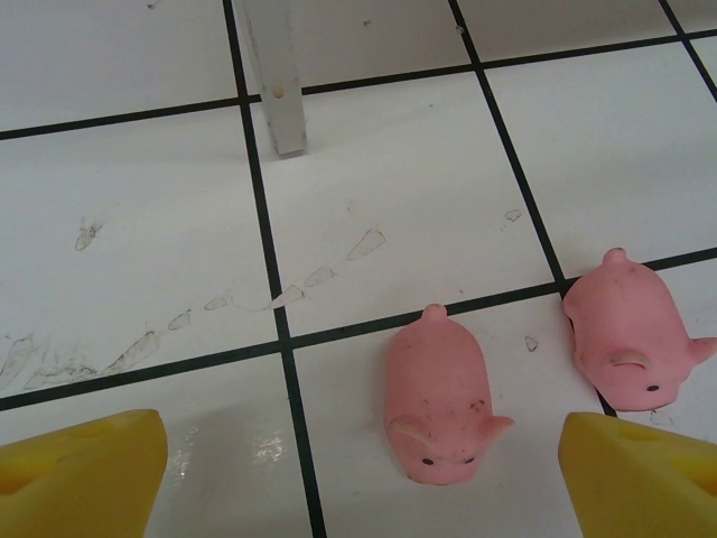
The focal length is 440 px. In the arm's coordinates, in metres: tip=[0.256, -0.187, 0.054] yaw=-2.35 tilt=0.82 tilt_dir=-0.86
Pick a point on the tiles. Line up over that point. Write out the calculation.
Tiles: at (134, 224)
Where the gripper would land: (349, 433)
Gap right in the image ≈ -0.077 m
Gap up in the image ≈ 0.070 m
Image right, in the arm's axes = (cos(yaw), sin(yaw)) = (cos(-2.35), sin(-2.35)) = (-0.703, -0.711)
Image up, in the arm's axes = (-sin(yaw), cos(yaw)) = (0.711, -0.703)
Move = gap right · image right + gap up · image up = -0.077 · (-0.703, -0.711) + 0.070 · (0.711, -0.703) = (0.104, 0.006) m
Goal = tip + move = (0.256, -0.187) + (0.104, 0.006) = (0.360, -0.181) m
Distance to move = √(0.104² + 0.006²) = 0.104 m
Lined up before the move (within 0.02 m)? 0.104 ≥ 0.02, so no
